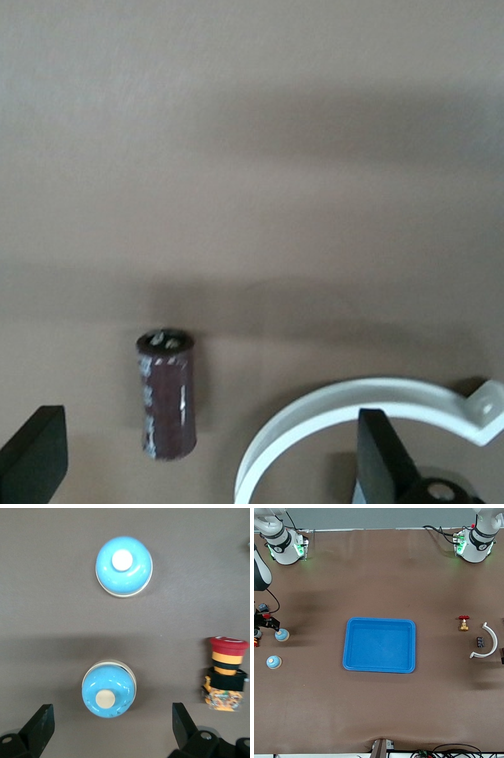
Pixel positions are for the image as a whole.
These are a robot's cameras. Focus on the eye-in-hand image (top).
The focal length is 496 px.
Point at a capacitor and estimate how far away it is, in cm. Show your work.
Location: (169, 393)
Edges: (164, 328), (168, 459)
Size in pixels = sqrt((168 - 164)^2 + (459 - 328)^2) = 131 px
Actual size: about 6.7 cm
Distance from the camera = focal length * actual size / size in pixels = 496 * 6.7 / 131 = 25.4 cm
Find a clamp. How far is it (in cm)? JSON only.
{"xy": [305, 419], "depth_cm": 25.2}
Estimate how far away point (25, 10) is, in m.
0.223
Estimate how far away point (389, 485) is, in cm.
11.7
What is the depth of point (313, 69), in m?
0.226
